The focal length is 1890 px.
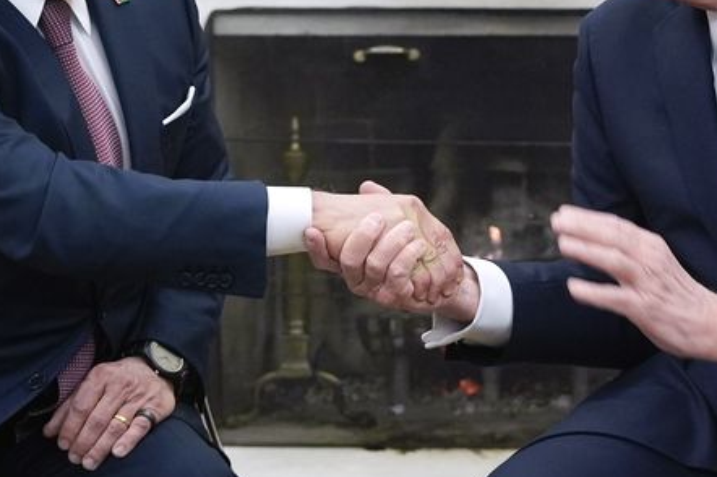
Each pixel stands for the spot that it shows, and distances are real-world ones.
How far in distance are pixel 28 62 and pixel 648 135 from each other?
67cm

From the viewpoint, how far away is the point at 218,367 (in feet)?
13.5

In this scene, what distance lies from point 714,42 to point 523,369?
2.11 m

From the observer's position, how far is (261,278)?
198cm

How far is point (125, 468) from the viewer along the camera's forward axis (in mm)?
1975

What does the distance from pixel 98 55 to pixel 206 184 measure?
29cm

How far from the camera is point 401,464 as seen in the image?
397cm

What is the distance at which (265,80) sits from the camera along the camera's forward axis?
4.01 metres

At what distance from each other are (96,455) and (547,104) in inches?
84.8

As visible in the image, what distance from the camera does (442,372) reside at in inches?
161

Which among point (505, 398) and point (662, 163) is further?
point (505, 398)

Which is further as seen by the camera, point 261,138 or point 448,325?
point 261,138

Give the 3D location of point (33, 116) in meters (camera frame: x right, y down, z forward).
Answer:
(-0.35, -0.13, 2.04)

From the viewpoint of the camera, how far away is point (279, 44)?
398 cm

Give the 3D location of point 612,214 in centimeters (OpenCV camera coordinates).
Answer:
(27, -2, 201)

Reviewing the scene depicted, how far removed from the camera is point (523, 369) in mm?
4094

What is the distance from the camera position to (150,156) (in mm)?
2146

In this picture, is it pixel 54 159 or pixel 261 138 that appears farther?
pixel 261 138

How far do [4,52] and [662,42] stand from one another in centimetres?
71

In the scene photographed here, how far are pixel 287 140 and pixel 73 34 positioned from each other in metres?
1.90

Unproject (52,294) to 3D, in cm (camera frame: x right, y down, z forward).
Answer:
(-33, 6, 206)
